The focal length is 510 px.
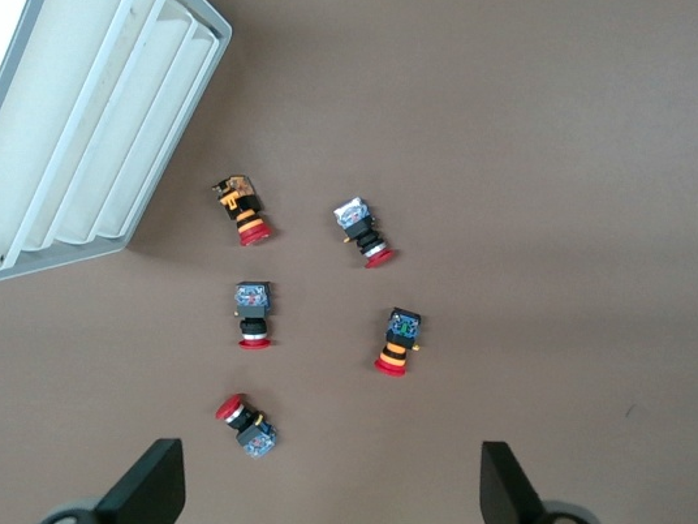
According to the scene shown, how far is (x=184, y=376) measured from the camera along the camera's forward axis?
0.639 m

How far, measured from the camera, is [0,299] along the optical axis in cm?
64.0

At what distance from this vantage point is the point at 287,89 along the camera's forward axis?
1.890 ft

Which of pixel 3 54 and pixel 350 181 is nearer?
pixel 3 54

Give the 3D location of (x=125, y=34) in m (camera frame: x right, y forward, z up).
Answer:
(-0.177, 0.410, 0.181)

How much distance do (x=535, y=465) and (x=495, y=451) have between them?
56.6cm

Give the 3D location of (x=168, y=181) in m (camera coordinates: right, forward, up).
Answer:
(-0.212, 0.602, 0.094)

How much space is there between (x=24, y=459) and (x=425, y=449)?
21.03 inches

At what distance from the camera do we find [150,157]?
56.2 centimetres

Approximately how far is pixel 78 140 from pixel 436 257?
1.247ft

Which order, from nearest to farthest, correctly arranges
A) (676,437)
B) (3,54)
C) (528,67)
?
(3,54) < (528,67) < (676,437)

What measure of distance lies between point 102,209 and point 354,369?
335mm

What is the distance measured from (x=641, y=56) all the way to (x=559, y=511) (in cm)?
58.7

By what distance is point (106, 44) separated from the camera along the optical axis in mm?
379

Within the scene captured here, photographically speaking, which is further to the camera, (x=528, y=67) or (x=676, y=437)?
(x=676, y=437)

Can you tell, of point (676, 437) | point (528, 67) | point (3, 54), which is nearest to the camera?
point (3, 54)

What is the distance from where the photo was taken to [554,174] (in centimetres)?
56.9

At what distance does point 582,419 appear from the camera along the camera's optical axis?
2.005 feet

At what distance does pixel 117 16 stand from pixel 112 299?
36.2cm

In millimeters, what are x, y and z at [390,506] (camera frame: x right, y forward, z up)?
(54, 648, -320)

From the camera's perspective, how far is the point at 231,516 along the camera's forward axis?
0.666 metres

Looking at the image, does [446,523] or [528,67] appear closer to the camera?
[528,67]

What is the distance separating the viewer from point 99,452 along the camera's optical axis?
0.664m
